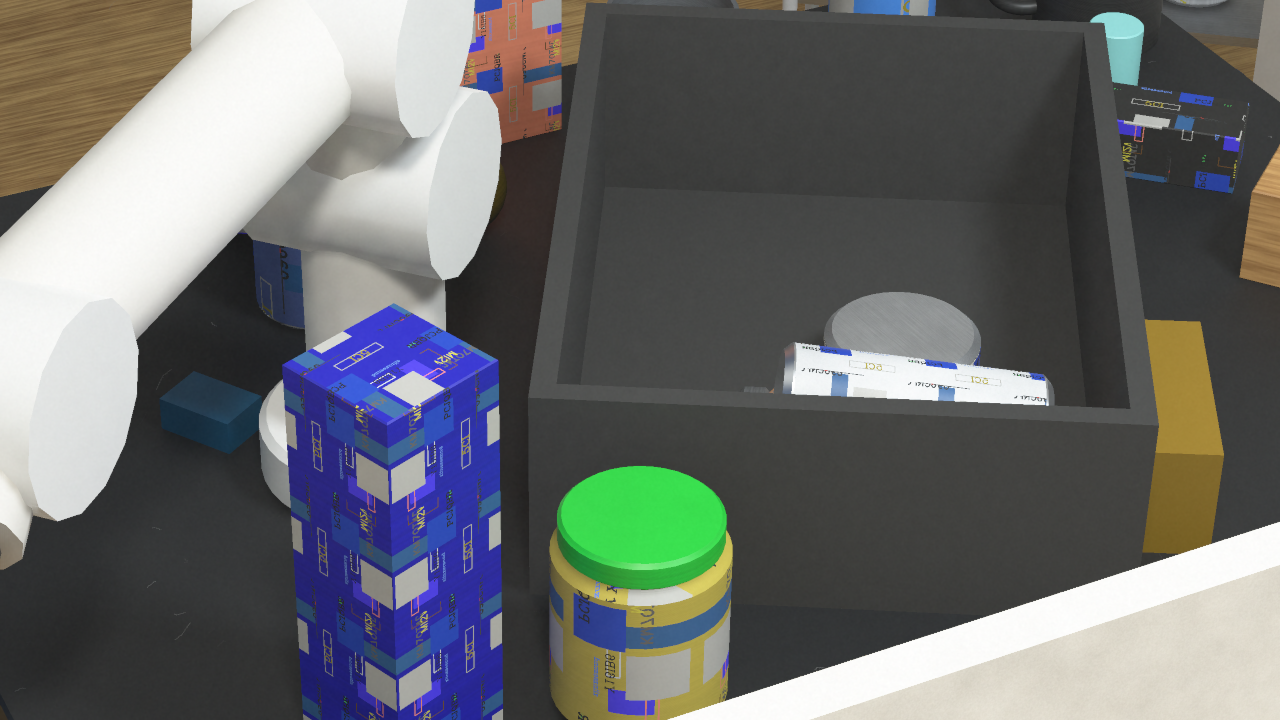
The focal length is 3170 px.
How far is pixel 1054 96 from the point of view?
1.848 metres

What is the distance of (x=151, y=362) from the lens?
5.727 feet

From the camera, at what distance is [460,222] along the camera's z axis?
5.113ft

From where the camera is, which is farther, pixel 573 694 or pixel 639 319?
pixel 639 319

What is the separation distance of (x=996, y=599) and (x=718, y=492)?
0.151m

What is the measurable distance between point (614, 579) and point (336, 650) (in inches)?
5.12

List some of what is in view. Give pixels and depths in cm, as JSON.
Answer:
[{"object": "jar", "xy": [639, 597], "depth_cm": 143.7}]

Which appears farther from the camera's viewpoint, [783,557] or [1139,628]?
[783,557]

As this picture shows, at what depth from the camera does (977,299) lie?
180.4 cm

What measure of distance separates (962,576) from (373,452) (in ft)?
1.155

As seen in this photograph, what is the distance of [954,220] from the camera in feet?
6.148

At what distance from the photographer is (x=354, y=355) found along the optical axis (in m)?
1.374

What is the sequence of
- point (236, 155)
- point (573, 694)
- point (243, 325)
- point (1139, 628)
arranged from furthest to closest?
1. point (243, 325)
2. point (573, 694)
3. point (236, 155)
4. point (1139, 628)

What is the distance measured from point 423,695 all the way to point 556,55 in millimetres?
601

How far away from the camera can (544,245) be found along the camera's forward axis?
1.850 meters

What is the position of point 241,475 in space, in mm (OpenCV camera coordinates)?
(-209, 60, 1661)

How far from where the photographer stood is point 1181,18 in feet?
9.986

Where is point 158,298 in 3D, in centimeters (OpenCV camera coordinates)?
(-20.7, -2.6, 136.6)
